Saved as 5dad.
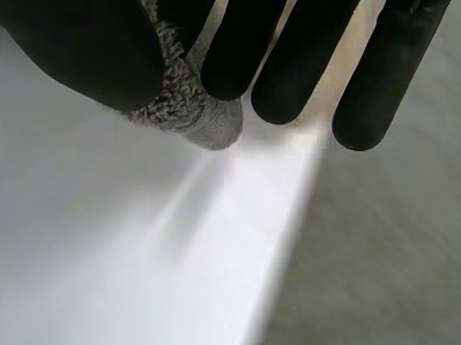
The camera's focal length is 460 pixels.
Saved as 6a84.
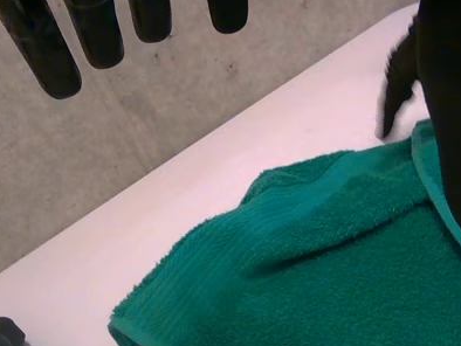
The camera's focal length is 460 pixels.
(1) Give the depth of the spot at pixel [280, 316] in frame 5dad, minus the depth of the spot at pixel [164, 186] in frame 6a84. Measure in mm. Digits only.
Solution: 440
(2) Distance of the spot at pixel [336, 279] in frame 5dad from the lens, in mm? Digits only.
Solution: 947
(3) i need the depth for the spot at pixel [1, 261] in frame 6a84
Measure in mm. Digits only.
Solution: 646
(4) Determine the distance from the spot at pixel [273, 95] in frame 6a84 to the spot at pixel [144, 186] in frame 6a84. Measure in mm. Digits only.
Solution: 290
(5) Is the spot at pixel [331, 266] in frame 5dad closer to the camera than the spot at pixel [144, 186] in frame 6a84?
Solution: No.
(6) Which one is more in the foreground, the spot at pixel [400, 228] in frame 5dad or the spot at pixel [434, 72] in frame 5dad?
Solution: spot at pixel [434, 72] in frame 5dad
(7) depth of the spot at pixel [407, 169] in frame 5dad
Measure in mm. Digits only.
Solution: 746
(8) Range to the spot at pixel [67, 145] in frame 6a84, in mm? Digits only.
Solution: 677
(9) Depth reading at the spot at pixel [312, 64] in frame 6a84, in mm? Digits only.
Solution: 886
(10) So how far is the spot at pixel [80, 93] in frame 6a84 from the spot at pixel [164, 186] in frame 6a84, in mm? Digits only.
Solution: 190
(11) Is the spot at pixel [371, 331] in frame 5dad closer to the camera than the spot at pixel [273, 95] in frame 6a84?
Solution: No.
